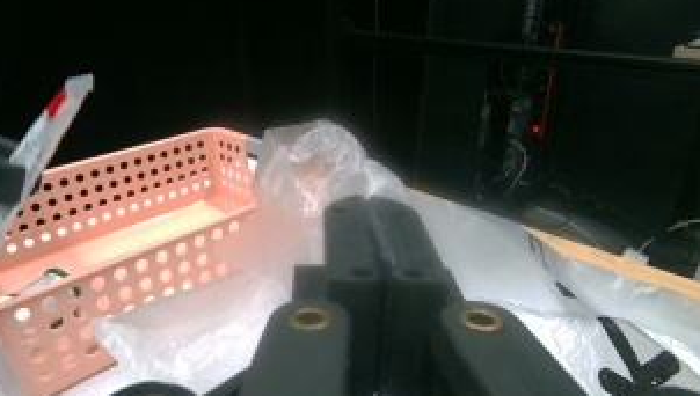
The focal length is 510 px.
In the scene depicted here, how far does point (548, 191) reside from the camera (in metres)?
2.108

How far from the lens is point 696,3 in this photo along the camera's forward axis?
1.600 meters

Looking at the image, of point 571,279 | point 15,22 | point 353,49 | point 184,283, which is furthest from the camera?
point 353,49

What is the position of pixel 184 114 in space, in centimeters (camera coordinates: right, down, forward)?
(-45.6, -22.8, 137.4)

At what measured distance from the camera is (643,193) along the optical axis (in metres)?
1.721

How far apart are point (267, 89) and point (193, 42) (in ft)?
1.000

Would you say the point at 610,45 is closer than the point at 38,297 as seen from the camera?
No

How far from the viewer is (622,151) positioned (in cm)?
177.7

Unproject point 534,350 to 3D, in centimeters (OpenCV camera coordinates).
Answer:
(2.4, 2.0, 6.5)

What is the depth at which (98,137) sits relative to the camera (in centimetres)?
119.6

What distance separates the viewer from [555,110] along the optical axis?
2042mm

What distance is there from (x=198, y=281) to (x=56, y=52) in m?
0.949

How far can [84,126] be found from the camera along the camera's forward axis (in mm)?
1161

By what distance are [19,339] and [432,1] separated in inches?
52.45

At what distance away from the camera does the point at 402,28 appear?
1470 mm

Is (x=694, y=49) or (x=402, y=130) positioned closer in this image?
(x=694, y=49)

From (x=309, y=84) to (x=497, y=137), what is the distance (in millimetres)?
791

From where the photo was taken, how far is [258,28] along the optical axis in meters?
1.524

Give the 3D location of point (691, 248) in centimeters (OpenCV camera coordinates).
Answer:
(105.9, 16.0, 160.0)

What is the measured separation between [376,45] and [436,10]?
196mm

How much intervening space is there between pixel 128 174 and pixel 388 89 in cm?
113.6

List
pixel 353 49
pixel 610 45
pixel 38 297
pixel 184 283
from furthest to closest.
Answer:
pixel 610 45
pixel 353 49
pixel 184 283
pixel 38 297

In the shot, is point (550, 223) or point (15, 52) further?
point (550, 223)
